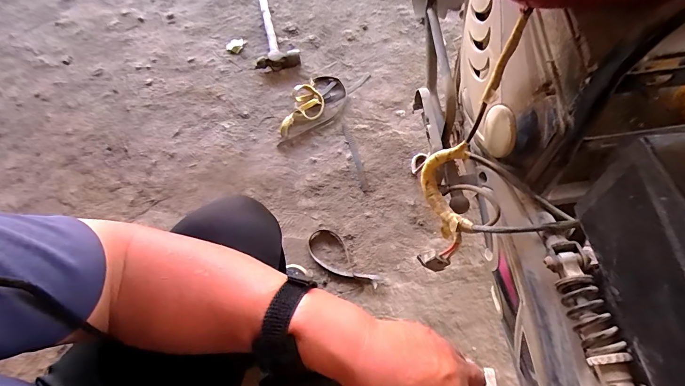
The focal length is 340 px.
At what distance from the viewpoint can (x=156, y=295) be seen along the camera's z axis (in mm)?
260

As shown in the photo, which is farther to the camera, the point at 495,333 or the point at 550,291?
the point at 495,333

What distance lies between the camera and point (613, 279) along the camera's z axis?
0.30 m

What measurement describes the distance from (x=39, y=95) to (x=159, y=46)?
36.4 cm

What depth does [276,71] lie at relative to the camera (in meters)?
0.97

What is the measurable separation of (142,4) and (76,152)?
56.5 centimetres

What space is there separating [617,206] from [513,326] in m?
0.21

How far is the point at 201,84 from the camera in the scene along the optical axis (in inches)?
38.09

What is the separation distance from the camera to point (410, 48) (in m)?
0.96

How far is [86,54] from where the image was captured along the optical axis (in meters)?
1.05

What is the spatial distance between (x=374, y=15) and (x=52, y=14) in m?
1.04

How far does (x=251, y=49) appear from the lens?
1004mm

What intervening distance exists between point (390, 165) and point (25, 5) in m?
1.27

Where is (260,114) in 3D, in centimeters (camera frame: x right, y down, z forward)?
(-22.7, -21.8, 93.2)

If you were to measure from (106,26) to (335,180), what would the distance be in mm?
909

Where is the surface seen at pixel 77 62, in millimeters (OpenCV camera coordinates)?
(-798, -394, 1011)

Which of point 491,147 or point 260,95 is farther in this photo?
point 260,95

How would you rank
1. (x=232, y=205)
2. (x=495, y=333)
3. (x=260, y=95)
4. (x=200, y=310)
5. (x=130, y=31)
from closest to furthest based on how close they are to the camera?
(x=200, y=310) < (x=232, y=205) < (x=495, y=333) < (x=260, y=95) < (x=130, y=31)

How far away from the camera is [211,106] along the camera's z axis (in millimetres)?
944

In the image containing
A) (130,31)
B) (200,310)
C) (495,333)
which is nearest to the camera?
(200,310)

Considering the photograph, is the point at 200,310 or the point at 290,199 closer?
the point at 200,310

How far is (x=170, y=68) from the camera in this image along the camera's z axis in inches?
39.52

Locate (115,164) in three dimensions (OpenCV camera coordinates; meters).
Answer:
(-0.601, -0.074, 0.886)
